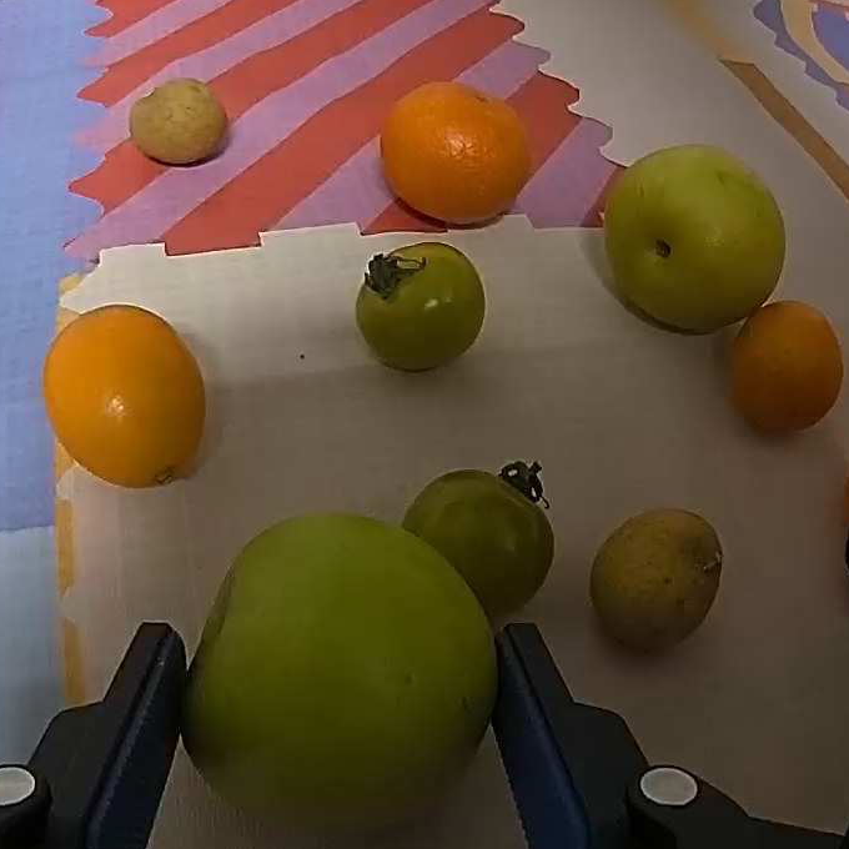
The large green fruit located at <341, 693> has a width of 0.041 m.
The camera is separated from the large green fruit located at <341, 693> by 0.092 m.
